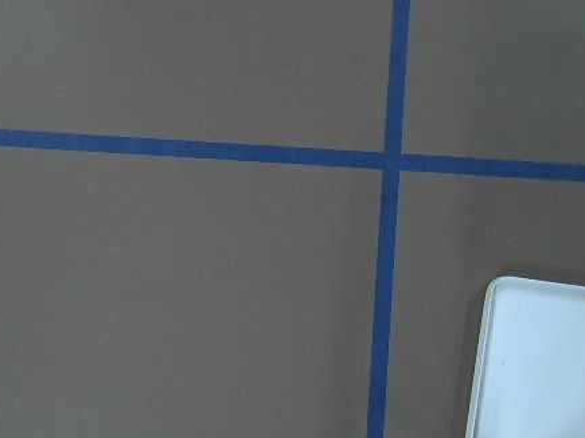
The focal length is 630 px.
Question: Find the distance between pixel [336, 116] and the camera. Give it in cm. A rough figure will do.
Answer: 38 cm

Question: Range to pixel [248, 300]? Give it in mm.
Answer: 364 mm

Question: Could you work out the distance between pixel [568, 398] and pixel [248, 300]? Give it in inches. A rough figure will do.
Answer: 8 in

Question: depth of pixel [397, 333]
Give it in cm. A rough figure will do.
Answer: 37 cm

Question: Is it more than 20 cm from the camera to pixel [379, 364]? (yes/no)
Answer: Yes

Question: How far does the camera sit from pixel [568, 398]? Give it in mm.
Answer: 370 mm

